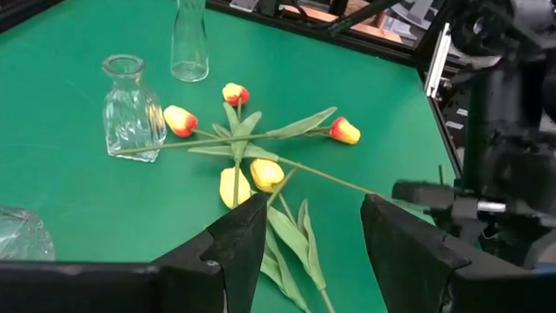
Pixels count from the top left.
What's the distance to the spot at (12,128) from the camera position?
327 millimetres
From where this photo was taken, how far away is the spot at (139,114)?
302 millimetres
How far back from the lens is the spot at (218,73)?
486 millimetres
What's the z-distance of the spot at (362,168) from the camera?
413 millimetres
I'd like to know how much farther the spot at (173,63) is than the spot at (253,275) from where the camera is.
355 millimetres
Depth to the spot at (74,111), please.
364 millimetres
